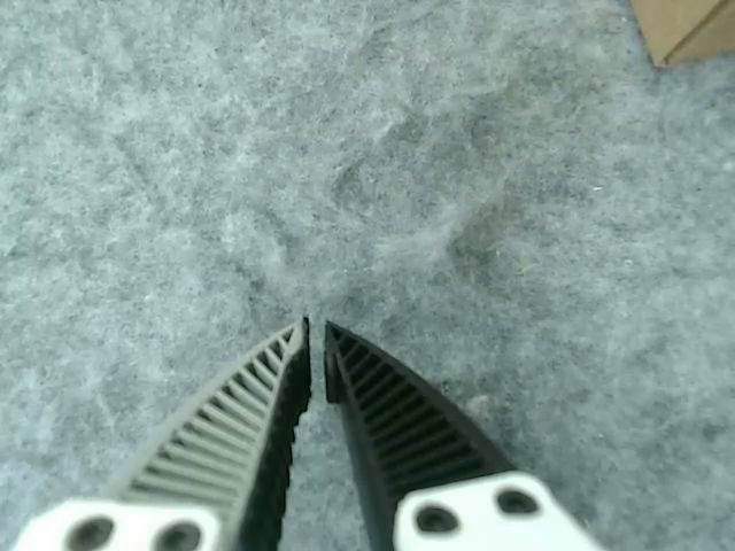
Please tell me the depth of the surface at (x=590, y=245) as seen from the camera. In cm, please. Looks like 14.8 cm.
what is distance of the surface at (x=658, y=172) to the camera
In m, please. That's 0.153 m.
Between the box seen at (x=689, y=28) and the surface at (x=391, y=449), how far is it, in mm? About 145 mm.
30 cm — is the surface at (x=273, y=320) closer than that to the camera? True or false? True
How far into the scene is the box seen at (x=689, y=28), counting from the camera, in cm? 14.6 cm from the camera.
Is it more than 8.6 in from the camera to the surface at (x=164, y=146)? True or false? False
